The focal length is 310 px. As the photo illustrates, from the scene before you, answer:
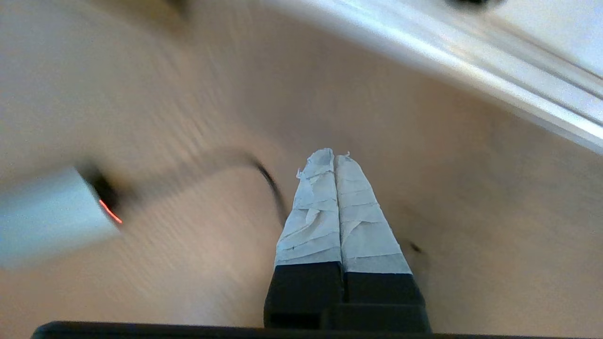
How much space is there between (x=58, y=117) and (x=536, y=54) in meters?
0.879

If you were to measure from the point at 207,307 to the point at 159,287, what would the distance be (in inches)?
4.53

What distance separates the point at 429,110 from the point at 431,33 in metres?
0.160

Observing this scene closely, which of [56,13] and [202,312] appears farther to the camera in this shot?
[202,312]

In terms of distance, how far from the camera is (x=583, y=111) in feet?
1.925

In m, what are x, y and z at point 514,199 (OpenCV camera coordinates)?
(0.492, 0.058, 0.706)

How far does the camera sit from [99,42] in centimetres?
53.0

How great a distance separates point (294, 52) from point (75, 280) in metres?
0.655

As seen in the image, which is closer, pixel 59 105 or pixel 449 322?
pixel 59 105

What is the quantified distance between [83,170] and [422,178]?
690 mm

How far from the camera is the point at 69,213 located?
21.39 inches

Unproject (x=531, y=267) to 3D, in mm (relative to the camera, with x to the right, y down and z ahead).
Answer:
(578, 235, 765)

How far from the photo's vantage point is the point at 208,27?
0.543 meters

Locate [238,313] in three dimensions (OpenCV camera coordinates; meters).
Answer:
(-0.150, 0.321, 0.702)

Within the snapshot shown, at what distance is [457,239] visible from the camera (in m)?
0.717

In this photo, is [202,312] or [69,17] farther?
[202,312]

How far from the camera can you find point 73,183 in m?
0.536

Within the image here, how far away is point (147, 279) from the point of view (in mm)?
656

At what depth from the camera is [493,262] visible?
74.7 cm

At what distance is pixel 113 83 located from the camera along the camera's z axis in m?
0.549

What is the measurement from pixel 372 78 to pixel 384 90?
1.33 inches
